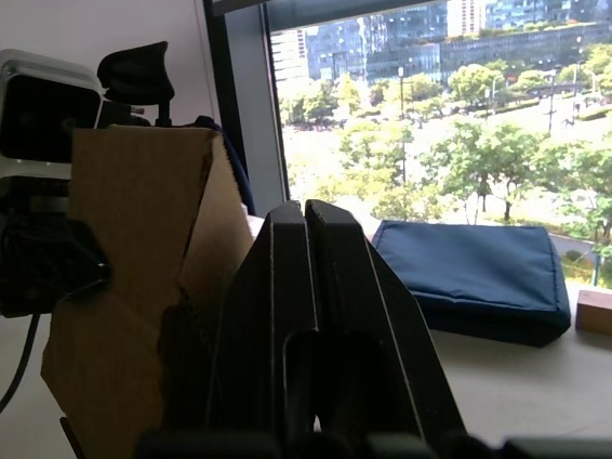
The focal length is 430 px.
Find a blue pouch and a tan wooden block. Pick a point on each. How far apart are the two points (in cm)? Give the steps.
Blue pouch: at (471, 276), depth ~ 44.4 cm
Tan wooden block: at (593, 311), depth ~ 40.5 cm
Difference in the image plane ~ 10.0 cm
Depth difference = 44.4 - 40.5 = 3.9 cm
Straight-line distance = sqrt(difference in the image plane**2 + depth difference**2) = sqrt(10.0**2 + 3.9**2) = 10.7 cm
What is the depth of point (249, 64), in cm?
102.2
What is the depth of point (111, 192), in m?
0.123
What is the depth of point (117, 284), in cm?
11.5
